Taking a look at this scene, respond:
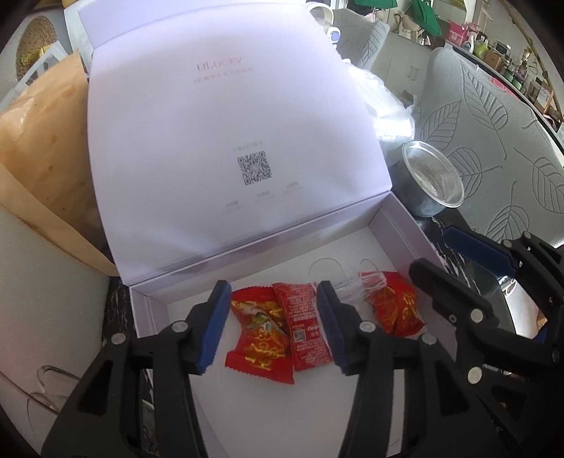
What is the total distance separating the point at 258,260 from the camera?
16.3 centimetres

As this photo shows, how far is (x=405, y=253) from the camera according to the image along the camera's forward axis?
0.168m

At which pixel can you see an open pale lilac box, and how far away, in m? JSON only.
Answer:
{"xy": [398, 226], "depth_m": 0.167}

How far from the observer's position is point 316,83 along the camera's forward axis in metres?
0.142

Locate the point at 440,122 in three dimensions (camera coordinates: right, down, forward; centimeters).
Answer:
(31.3, -19.7, 28.3)

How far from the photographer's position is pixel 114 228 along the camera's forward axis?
11.4 centimetres

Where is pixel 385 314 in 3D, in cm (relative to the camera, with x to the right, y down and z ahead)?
(8.6, 6.8, 14.3)

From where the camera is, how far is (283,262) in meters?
0.189

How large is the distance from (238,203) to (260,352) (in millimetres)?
97

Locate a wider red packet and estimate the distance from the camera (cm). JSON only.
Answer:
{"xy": [261, 338], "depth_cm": 12.8}

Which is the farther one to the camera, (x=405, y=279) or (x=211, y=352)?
(x=405, y=279)

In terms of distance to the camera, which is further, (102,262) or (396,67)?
(396,67)

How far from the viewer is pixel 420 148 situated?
0.214m

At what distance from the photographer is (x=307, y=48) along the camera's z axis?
14.0 cm

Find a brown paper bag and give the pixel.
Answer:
(39, 148)

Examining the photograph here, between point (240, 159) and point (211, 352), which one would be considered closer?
point (211, 352)

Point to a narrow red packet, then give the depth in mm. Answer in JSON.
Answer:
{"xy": [303, 328], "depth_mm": 149}

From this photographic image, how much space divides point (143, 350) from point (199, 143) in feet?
0.391

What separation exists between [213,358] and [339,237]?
0.517ft

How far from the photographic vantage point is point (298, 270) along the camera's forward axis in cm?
18.6

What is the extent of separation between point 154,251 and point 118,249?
2.7cm
